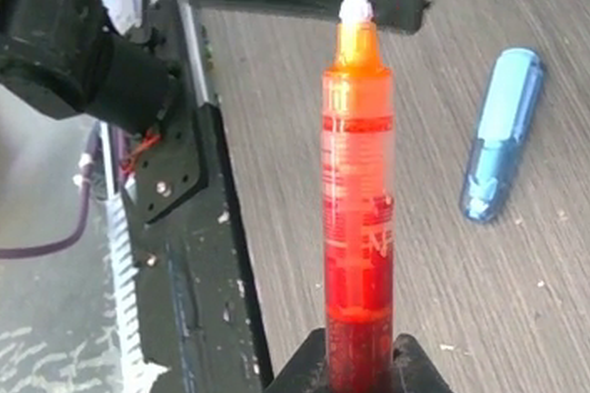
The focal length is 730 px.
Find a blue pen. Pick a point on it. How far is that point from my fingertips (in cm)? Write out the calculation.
Where the fingertips would meet: at (359, 347), depth: about 14.9 cm
Blue pen: at (517, 74), depth: about 35.8 cm
Forward = object depth - fingertip depth = 35.8 - 14.9 = 20.9 cm
Right of the fingertips: about 7.4 cm
Down from the fingertips: about -11.0 cm
Straight-line distance = sqrt(forward^2 + right^2 + down^2) = sqrt(20.9^2 + 7.4^2 + (-11.0)^2) = 24.8 cm
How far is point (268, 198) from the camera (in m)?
0.47
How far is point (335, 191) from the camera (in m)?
0.09
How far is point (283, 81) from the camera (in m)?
0.49
